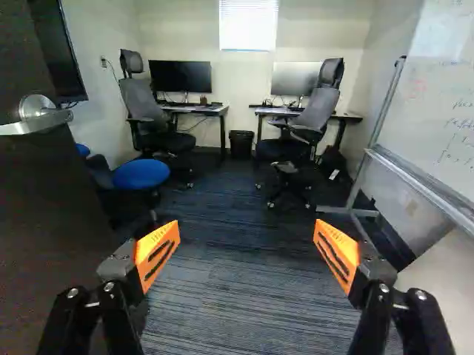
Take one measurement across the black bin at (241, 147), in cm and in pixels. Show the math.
Real size ≈ 42.4 cm
Edge pixels: (241, 130), (241, 159)
Size in pixels = 159 − 130 = 29 px
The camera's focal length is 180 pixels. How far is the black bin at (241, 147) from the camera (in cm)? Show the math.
Distance = focal length × real size / size in pixels = 180 × 42.4 / 29 = 263.2 cm
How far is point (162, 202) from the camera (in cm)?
172.0
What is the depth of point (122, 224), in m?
1.43
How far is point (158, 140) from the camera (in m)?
1.77
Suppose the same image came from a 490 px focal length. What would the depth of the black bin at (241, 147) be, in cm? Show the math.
Distance = focal length × real size / size in pixels = 490 × 42.4 / 29 = 716.4 cm
